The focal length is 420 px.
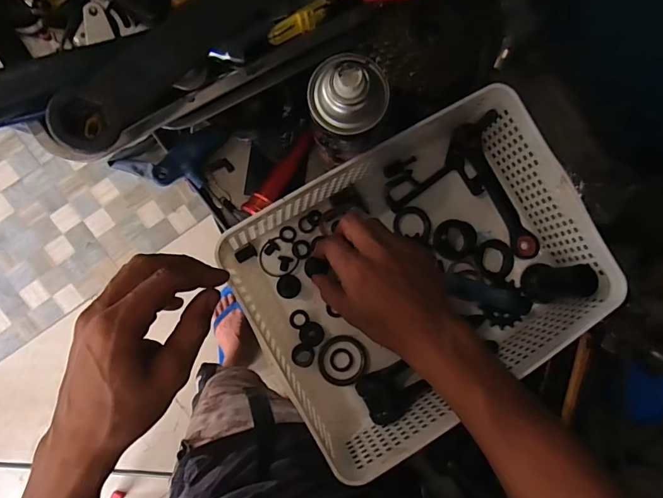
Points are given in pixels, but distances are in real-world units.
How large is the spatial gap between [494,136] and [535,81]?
0.448 feet

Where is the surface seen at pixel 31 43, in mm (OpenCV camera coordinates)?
(-275, -188, 397)

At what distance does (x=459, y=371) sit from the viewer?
328 mm

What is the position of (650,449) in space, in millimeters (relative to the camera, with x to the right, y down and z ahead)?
(378, 237, 493)

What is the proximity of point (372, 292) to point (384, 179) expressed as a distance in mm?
170

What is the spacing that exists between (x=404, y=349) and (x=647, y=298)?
36.5cm

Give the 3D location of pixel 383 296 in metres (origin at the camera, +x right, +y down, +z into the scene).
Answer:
(0.042, 0.039, 0.341)

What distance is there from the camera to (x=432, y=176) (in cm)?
47.6

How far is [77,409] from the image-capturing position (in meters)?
0.26

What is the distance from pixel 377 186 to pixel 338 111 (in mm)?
153

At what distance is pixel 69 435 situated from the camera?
25.8cm

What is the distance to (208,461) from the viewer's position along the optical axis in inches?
17.87

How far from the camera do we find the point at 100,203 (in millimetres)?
1279

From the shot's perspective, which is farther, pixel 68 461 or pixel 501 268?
pixel 501 268

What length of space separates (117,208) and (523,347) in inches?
48.47

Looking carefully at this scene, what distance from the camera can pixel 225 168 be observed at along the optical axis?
472 mm

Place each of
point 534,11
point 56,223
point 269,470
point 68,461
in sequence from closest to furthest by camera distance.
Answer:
1. point 68,461
2. point 269,470
3. point 534,11
4. point 56,223

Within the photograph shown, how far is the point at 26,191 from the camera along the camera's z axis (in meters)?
1.26

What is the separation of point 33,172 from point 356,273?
4.310 feet

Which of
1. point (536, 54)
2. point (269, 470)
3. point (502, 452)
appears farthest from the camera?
point (536, 54)

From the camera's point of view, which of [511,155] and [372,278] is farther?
[511,155]

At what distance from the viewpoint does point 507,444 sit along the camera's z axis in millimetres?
307

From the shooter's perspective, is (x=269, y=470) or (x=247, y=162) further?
(x=247, y=162)
